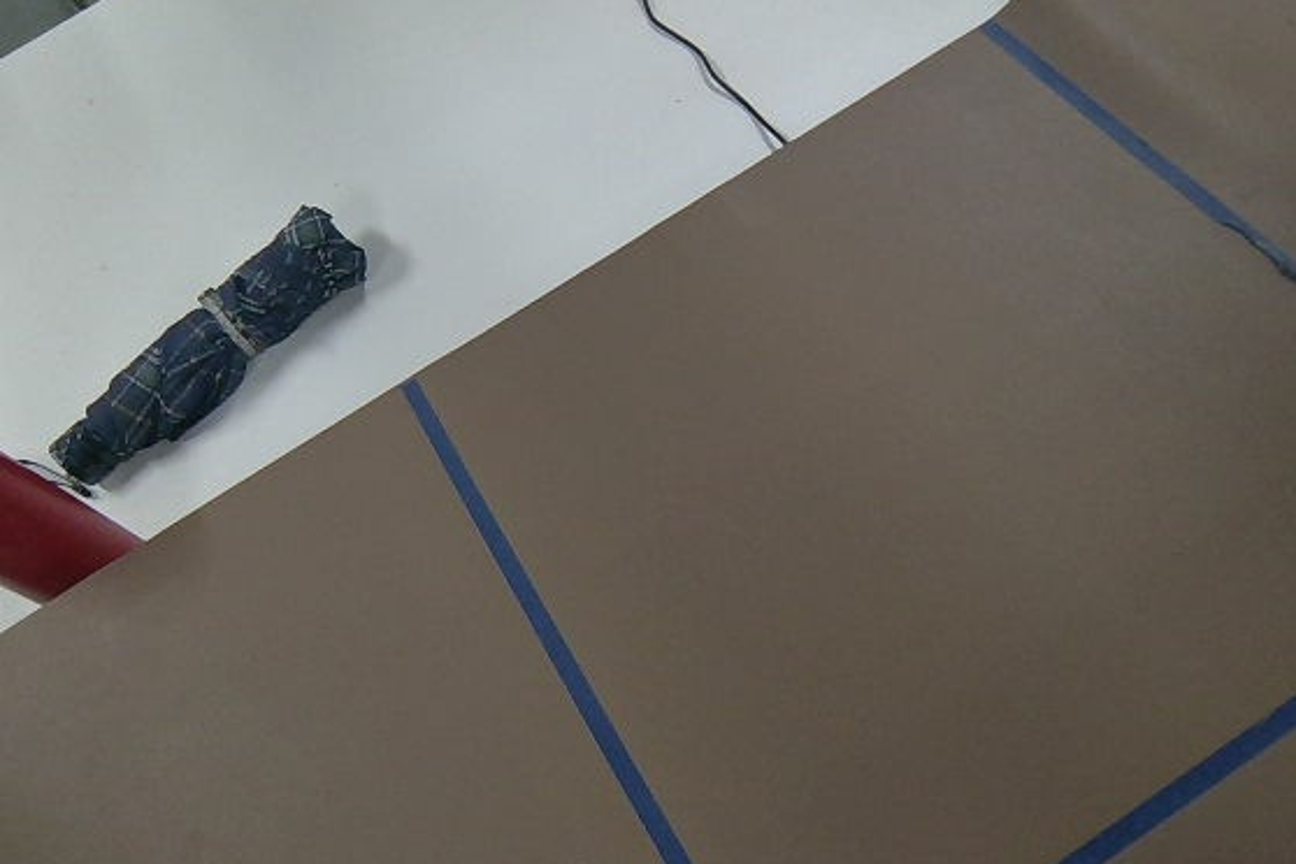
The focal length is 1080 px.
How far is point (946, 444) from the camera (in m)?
0.529
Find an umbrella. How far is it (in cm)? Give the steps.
Position in the image: (186, 372)
Edge pixels: (70, 473), (341, 235)
Apparent size = √((341 − 70)² + (473 − 235)²) = 361 px
Real size ≈ 24.5 cm
Depth = focal length × real size ÷ apparent size = 1080 × 24.5 ÷ 361 = 73.3 cm
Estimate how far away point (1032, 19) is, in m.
0.637
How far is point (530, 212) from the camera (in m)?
0.790
